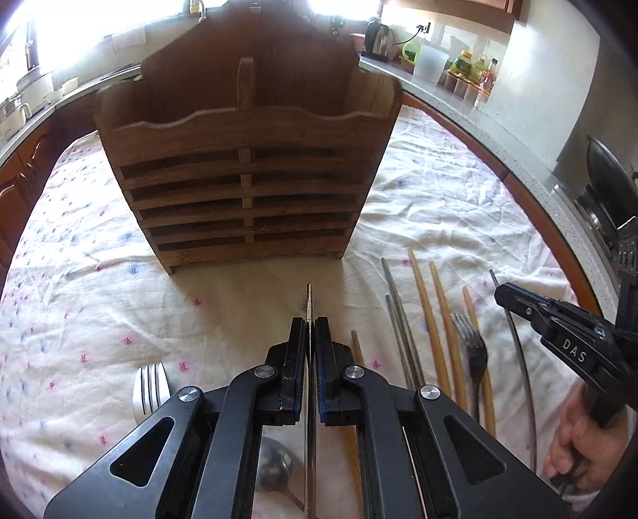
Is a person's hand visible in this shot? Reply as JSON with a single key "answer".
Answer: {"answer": "yes"}
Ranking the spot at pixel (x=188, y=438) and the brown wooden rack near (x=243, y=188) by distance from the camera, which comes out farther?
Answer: The brown wooden rack near (x=243, y=188).
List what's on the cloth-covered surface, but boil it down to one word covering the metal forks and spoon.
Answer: Cutlery
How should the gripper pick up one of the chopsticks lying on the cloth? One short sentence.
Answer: Pinch it gently near the middle with the jaws closing across its thin width.
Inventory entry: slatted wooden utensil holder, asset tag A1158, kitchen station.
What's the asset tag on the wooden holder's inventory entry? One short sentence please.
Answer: The asset tag is A1158.
